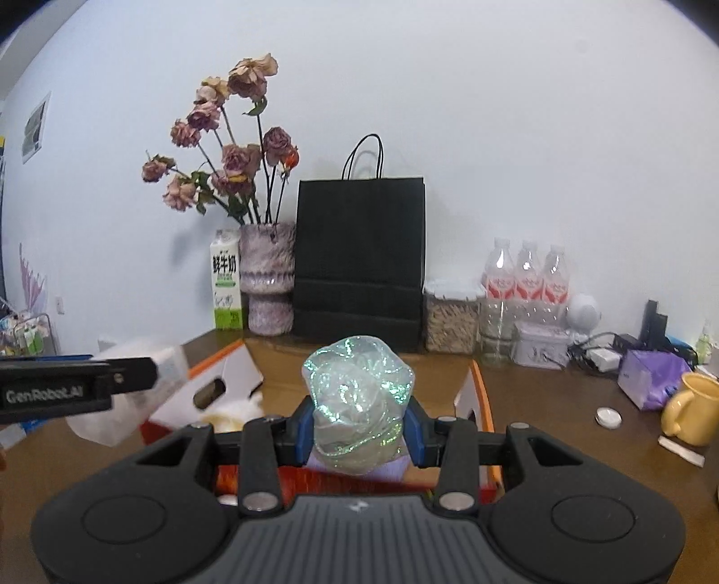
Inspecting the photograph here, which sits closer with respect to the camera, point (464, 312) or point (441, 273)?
point (464, 312)

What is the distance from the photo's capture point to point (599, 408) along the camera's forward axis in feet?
1.347

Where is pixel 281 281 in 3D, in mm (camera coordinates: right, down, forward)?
(-168, -91, 687)

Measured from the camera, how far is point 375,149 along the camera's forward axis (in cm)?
66.6

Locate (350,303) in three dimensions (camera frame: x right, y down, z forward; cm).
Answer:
(-2.1, -4.1, 65.6)

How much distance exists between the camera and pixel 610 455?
0.997 ft

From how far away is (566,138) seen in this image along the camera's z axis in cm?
54.6

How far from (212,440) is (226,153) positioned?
0.598 metres

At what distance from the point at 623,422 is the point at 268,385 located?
1.789ft

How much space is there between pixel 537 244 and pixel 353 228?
1.254ft

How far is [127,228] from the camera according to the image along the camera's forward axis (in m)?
0.897

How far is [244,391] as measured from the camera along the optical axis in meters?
0.445

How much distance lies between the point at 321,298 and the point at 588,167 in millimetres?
664

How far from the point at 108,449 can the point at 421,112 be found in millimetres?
819

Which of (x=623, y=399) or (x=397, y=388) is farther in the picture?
(x=623, y=399)

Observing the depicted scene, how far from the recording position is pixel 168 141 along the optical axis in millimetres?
775

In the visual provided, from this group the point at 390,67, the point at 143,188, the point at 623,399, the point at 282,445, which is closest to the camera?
the point at 282,445

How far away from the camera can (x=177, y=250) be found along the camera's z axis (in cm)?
86.5

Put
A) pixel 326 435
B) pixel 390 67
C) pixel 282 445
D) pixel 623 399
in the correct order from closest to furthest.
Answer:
pixel 282 445, pixel 326 435, pixel 623 399, pixel 390 67

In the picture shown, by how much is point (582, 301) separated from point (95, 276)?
1.575 meters

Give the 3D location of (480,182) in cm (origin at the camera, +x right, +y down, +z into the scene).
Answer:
(25.3, -30.1, 63.2)

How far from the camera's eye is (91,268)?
39.41 inches

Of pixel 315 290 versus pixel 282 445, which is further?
pixel 315 290
